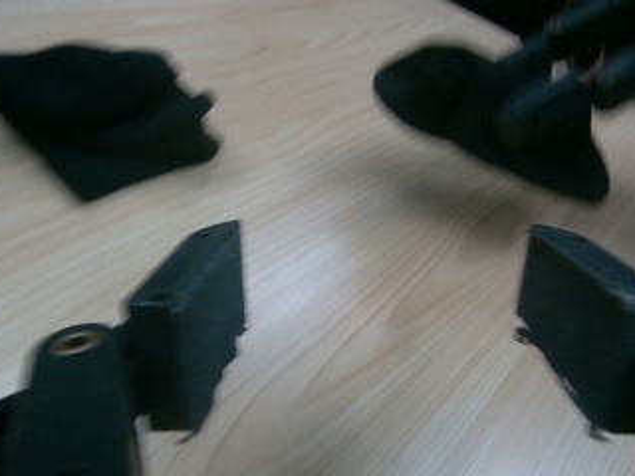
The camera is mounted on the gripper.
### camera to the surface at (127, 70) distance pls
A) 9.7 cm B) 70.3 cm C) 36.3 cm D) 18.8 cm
D

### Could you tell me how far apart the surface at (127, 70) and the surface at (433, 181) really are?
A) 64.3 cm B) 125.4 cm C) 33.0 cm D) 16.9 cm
D

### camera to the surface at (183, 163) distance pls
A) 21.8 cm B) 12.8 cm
A

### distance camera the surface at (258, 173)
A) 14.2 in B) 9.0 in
B

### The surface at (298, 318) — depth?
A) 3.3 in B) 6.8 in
B

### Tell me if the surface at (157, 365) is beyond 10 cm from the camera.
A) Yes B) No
B

